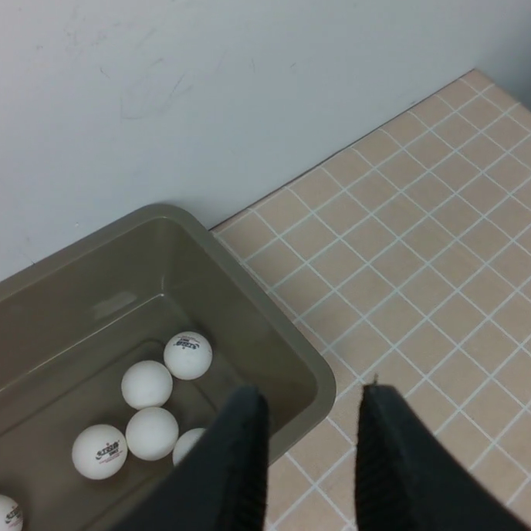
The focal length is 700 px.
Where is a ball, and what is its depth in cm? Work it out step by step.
Location: (189, 348)
Endpoints: (187, 332), (187, 380)
Apparent span = 380 - 332 = 48 px
Actual span ≈ 3.9 cm
Depth = focal length · actual span / apparent span = 700 · 3.9 / 48 = 56.9 cm
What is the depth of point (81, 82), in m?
0.433
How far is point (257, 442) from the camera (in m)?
0.095
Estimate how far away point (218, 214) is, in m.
0.675
